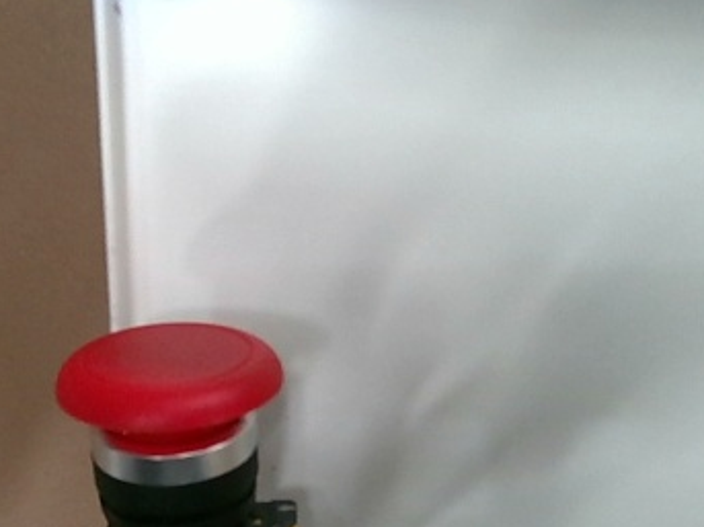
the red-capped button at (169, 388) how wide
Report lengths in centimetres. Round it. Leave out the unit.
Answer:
4
